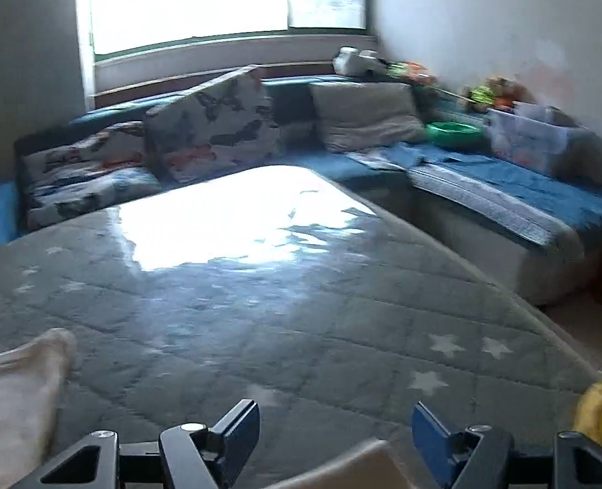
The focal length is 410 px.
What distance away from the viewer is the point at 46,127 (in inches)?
68.58

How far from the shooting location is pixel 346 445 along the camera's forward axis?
187 millimetres

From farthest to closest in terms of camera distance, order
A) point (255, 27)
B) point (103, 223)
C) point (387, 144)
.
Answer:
1. point (255, 27)
2. point (387, 144)
3. point (103, 223)

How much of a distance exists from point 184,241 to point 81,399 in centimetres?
21.8

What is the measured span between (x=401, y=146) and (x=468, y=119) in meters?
0.44

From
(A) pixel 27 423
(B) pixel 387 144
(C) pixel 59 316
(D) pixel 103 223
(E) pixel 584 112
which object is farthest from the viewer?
(B) pixel 387 144

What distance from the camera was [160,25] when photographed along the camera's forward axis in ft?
7.94

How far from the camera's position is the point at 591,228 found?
3.852 ft

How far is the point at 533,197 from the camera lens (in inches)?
53.20

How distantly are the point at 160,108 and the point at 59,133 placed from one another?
1.698ft

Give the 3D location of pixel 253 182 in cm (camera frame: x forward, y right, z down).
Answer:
(57.9, -6.8, -8.9)

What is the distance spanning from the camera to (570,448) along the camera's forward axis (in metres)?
0.07

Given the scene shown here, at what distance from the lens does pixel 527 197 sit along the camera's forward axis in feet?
4.45

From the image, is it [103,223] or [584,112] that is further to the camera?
[584,112]

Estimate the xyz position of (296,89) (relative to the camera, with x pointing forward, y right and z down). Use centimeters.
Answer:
(211.1, -3.4, -84.1)

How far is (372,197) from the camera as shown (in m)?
1.74

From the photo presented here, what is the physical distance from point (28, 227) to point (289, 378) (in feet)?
5.47

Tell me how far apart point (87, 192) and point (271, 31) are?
75.35 inches

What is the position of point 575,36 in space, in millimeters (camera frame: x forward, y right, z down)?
(1453, 1257, -1071)

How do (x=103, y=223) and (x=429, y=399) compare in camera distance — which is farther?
(x=103, y=223)

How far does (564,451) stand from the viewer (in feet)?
0.22

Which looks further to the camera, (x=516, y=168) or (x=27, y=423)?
(x=516, y=168)

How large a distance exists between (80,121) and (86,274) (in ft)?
5.66
